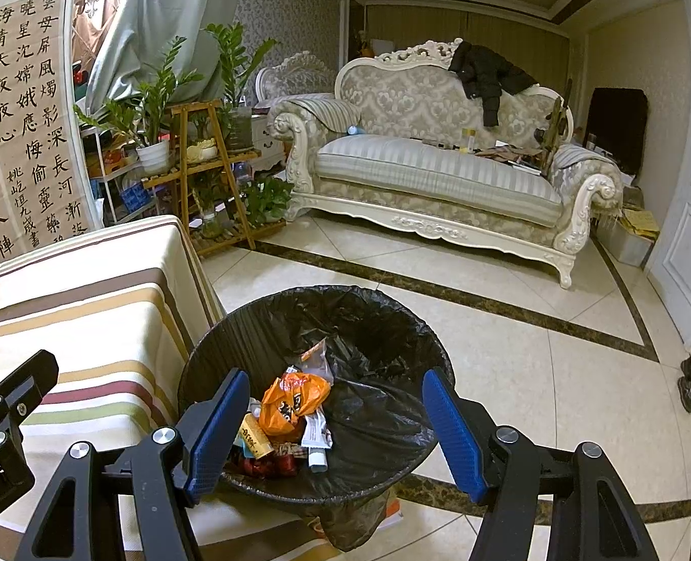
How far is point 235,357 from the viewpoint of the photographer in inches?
13.78

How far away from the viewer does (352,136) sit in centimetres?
162.2

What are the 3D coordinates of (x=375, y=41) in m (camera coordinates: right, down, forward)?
(0.510, -3.892, 3.984)

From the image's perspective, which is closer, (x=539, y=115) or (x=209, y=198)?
(x=209, y=198)

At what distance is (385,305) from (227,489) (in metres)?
0.274

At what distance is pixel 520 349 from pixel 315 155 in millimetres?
1336

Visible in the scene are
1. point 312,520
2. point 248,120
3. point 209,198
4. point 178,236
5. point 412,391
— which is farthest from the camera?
point 209,198

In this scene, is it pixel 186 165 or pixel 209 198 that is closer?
pixel 186 165

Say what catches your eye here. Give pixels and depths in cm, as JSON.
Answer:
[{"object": "tiled floor", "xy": [513, 352], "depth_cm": 102.9}, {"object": "trash bin", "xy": [254, 317], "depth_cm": 37.8}, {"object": "orange wrapper", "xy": [292, 401], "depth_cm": 32.0}, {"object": "white tube", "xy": [317, 435], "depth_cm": 29.1}, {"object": "black bag", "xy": [376, 423], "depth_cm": 27.7}]

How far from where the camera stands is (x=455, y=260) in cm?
151.8

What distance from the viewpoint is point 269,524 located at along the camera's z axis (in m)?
0.220

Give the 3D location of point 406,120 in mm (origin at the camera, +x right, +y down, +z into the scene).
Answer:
(399, -1032, 1809)

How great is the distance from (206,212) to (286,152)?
1.611 m

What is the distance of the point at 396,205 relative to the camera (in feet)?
5.039

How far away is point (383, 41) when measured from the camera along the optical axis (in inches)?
155.46

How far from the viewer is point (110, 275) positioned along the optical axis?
0.970 feet

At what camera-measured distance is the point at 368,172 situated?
1465 millimetres

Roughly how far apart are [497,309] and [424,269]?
395 mm
